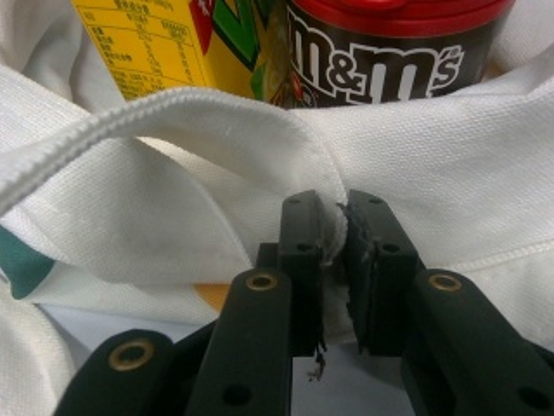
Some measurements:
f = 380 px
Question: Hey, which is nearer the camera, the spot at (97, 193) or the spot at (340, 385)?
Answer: spot at (97, 193)

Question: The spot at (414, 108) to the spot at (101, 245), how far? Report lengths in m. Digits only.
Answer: 0.086

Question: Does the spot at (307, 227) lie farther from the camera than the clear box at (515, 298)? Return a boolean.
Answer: No clear box visible

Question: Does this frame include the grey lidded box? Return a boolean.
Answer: False

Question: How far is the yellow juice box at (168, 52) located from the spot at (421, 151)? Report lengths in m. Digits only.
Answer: 0.075

